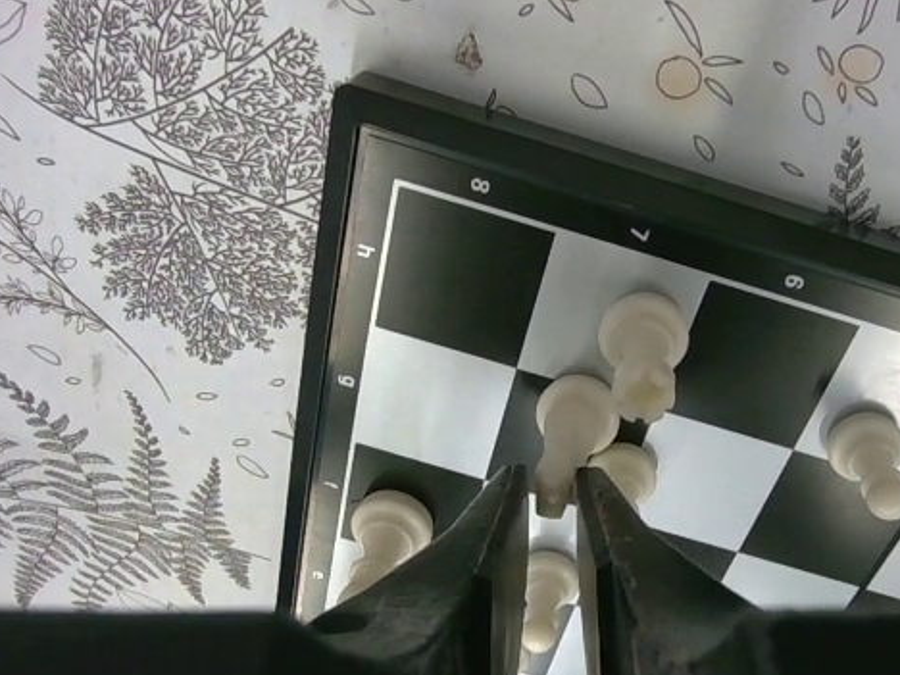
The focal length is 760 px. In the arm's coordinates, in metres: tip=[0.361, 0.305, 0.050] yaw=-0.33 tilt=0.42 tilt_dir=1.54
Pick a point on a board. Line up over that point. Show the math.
Board: pixel (481, 241)
Spot straight below the gripper: (546, 486)
Offset right in the picture ~ -0.015 m
Offset up in the picture ~ 0.044 m
Picture right, in the arm's axes = (cos(yaw), sin(yaw)) = (cos(-0.33), sin(-0.33)) = (0.946, -0.324)
Picture up, in the arm's axes = (-sin(yaw), cos(yaw)) = (0.324, 0.946)
Move = offset right * picture right + offset up * picture up = -0.015 * (0.946, -0.324) + 0.044 * (0.324, 0.946) = (0.000, 0.046) m
Target = tip + move = (0.361, 0.305) + (0.000, 0.046) = (0.361, 0.351) m
Length of the move = sqrt(0.000**2 + 0.046**2) = 0.046 m
Already lined up (within 0.02 m)? 0.046 >= 0.02, so no
